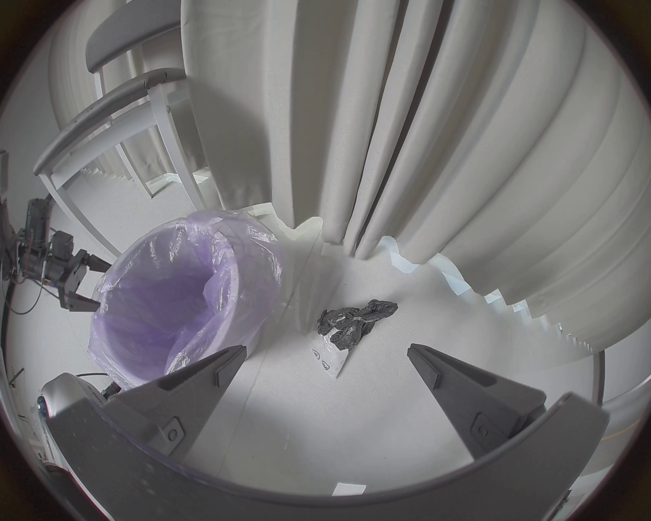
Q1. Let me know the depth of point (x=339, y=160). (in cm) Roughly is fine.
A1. around 30 cm

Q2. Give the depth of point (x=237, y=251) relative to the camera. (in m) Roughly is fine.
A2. around 0.18 m

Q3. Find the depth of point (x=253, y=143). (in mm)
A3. around 373 mm

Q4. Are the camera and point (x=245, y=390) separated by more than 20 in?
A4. no

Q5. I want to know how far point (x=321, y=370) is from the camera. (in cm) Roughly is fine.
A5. around 35 cm

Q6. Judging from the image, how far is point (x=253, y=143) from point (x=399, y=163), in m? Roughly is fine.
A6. around 0.35 m

